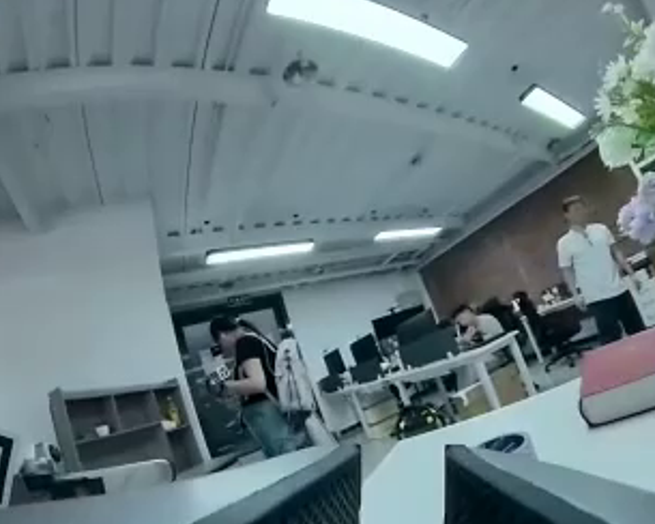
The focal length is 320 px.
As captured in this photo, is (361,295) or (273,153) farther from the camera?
(361,295)

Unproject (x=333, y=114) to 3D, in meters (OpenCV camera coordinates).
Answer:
(0.023, -1.211, 2.603)

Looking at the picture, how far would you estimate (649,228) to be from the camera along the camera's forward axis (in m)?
0.336

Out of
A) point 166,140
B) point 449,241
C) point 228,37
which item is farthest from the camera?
point 449,241

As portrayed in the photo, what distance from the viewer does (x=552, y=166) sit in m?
3.919

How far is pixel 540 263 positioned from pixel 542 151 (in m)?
1.643

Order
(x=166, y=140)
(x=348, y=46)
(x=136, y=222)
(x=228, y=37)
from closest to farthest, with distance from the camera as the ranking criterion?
(x=228, y=37), (x=348, y=46), (x=166, y=140), (x=136, y=222)

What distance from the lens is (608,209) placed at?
3.312m

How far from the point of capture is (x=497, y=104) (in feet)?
9.424

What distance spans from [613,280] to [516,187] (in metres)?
2.920

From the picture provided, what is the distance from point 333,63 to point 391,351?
2.717 m

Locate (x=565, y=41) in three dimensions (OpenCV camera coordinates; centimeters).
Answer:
(200.9, -206.8, 213.8)

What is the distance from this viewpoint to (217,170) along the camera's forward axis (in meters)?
2.818

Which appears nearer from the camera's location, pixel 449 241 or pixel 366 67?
pixel 366 67

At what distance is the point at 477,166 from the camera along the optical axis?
393.7cm

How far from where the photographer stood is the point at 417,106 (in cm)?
271.3

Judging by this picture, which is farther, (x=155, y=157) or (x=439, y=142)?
(x=439, y=142)

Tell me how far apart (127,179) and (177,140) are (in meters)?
0.567

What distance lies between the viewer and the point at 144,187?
2.686 metres

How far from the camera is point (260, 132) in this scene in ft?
8.431

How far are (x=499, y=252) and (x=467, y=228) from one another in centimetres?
66.0

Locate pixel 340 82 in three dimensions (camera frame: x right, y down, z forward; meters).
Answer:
(0.056, -1.346, 2.317)

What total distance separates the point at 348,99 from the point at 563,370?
361.3 centimetres
